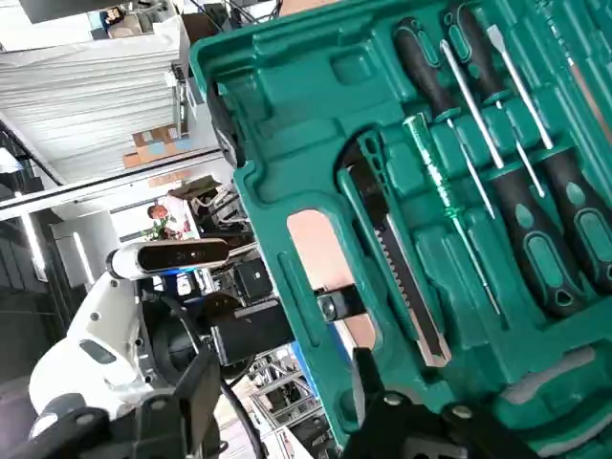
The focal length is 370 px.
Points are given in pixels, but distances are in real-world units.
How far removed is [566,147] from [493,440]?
0.752 ft

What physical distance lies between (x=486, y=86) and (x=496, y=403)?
195mm

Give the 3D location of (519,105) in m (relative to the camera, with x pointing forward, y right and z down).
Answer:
(0.246, 0.142, -0.084)

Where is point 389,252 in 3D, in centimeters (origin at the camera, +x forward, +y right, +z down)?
(21.6, 4.8, 1.3)

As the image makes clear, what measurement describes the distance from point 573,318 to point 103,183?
1286 millimetres

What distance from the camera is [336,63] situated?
250 millimetres

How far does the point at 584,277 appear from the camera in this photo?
0.746 ft

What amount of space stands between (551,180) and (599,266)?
0.061 m

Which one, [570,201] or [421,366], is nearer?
[421,366]

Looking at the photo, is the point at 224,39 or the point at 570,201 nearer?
the point at 224,39

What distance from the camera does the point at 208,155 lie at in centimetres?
129.6

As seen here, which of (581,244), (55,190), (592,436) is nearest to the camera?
(592,436)

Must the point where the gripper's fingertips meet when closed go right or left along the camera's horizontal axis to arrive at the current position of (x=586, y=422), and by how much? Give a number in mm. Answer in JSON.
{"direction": "right", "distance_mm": 158}

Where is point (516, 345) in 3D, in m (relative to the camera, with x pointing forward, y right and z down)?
(0.207, 0.118, 0.065)

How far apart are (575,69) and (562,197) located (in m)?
0.091

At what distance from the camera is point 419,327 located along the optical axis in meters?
0.208

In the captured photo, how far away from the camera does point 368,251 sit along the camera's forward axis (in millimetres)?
219

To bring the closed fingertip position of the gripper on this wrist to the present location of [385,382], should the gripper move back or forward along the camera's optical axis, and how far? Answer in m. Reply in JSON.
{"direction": "forward", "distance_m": 0.038}

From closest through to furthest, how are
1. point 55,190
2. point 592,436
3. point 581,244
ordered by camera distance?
1. point 592,436
2. point 581,244
3. point 55,190

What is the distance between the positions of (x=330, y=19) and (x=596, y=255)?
0.224 metres

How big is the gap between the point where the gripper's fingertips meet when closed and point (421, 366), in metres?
0.089

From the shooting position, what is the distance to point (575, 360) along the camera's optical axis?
21.4 centimetres

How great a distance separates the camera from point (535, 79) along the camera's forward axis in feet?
0.817

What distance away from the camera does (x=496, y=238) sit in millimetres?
225

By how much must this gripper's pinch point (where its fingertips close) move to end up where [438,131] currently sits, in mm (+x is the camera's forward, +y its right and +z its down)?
(82, 93, -119)

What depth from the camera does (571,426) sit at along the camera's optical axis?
197mm

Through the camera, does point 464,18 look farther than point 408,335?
Yes
